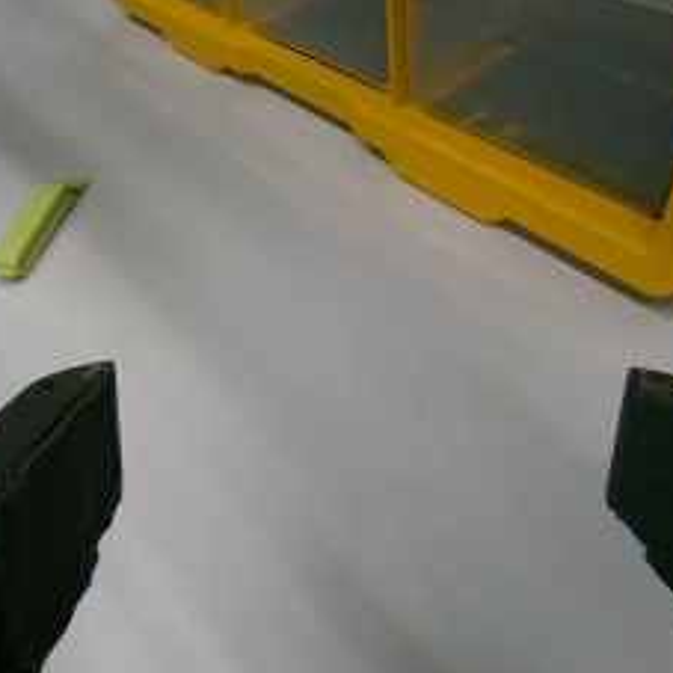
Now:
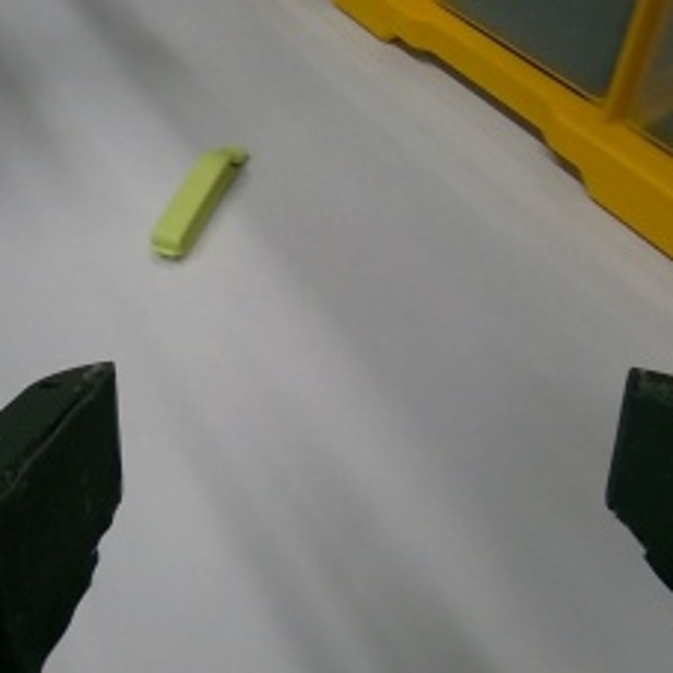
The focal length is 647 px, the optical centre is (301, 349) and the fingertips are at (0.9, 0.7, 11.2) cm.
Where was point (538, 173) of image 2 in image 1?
[353, 163]
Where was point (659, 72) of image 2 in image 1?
[433, 57]
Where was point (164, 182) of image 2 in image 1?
[2, 212]
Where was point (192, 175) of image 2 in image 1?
[29, 203]
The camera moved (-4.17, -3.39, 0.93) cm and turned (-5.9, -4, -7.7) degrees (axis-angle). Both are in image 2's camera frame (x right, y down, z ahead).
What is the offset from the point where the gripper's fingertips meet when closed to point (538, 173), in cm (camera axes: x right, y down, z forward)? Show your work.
Match in image 1: (353, 163)
Lens distortion: small
Without the rotation = (353, 163) rotated by (5.9, 4, 7.7) degrees = (432, 99)
Parallax in x = 432 - 538 = -106 px
Pixels from centre = 432 - 301 = 131 px
Depth = (focal length · move right - pixels from centre · move ahead) / parallax = (647 · (-4.17) - 131 · 0.93) / (-106) = (-2697.99 - 121.83) / (-106) = -2819.82 / (-106) = 26.6 cm
Right of the camera = (x - centre x) · depth / focal length = (538 - 301) · 26.6 / 647 = 9.7 cm
Down from the camera = (y - centre y) · depth / focal length = (173 - 349) · 26.6 / 647 = -7.2 cm
From the fingertips = (right, down, depth) - fingertips = (9.7, -7.2, 26.6) - (0.9, 0.7, 11.2) = (8.8, -7.9, 15.4) cm
Between the fingers? no
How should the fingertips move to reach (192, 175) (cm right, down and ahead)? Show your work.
Match in image 1: (29, 203)
Lens distortion: small
Without the rotation = (29, 203) rotated by (5.9, 4, 7.7) degrees = (99, 103)
Parallax in x = 99 - 192 = -93 px
Pixels from centre = 99 - 301 = -202 px
Depth = (focal length · move right - pixels from centre · move ahead) / parallax = (647 · (-4.17) - (-202) · 0.93) / (-93) = (-2697.99 - (-187.86)) / (-93) = -2510.13 / (-93) = 27.0 cm
Right of the camera = (x - centre x) · depth / focal length = (192 - 301) · 27.0 / 647 = -4.5 cm
Down from the camera = (y - centre y) · depth / focal length = (175 - 349) · 27.0 / 647 = -7.3 cm
From the fingertips = (right, down, depth) - fingertips = (-4.5, -7.3, 27.0) - (0.9, 0.7, 11.2) = (-5.4, -8.0, 15.8) cm
Between the fingers? no
